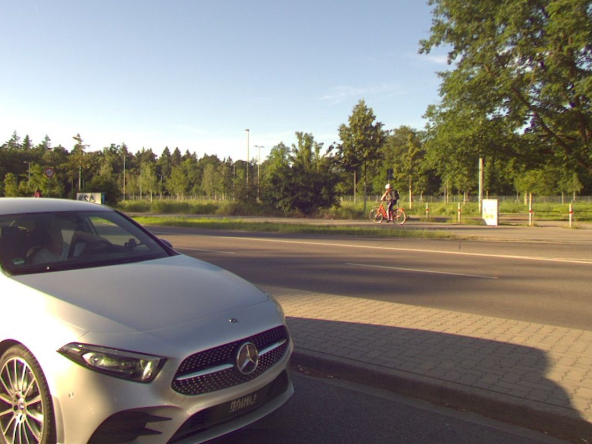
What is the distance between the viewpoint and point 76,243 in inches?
187

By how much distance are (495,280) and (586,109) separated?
2656 cm

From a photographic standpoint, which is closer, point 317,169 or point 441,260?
point 441,260

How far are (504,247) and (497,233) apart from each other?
20.3 feet

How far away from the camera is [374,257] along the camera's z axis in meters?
12.5

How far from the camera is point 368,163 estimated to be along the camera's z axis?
31.6 m

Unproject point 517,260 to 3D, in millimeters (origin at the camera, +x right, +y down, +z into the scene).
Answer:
(4574, 742, 11995)

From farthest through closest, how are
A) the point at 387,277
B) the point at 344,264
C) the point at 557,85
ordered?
the point at 557,85
the point at 344,264
the point at 387,277

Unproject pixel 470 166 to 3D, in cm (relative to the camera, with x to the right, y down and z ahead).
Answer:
(1229, -390, 4023)

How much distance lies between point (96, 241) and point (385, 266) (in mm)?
6961

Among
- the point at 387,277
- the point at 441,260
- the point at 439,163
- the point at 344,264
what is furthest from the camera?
the point at 439,163

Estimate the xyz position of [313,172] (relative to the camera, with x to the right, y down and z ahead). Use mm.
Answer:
(1005, -2859, 32195)

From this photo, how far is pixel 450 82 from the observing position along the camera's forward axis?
3404cm

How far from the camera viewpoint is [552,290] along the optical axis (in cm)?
846

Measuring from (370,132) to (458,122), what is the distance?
23.9ft

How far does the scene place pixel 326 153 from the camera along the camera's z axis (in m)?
32.3

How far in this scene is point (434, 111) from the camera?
40.2 meters

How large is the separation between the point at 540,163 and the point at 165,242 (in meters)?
36.7

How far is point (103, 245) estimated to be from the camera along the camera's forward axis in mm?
4810

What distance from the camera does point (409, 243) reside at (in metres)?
17.1

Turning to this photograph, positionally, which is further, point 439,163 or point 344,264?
point 439,163

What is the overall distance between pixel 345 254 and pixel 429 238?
7146mm
